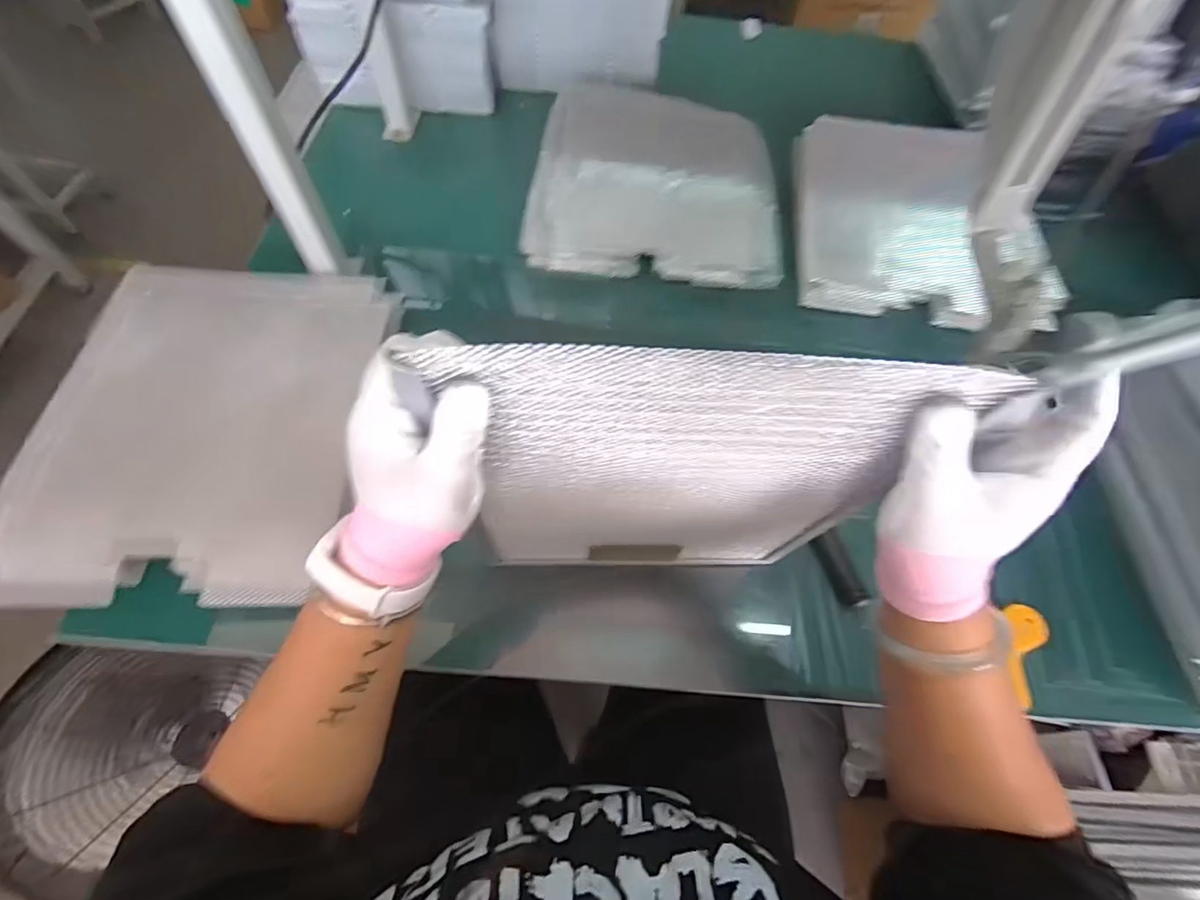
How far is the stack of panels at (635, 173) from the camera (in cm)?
70.2
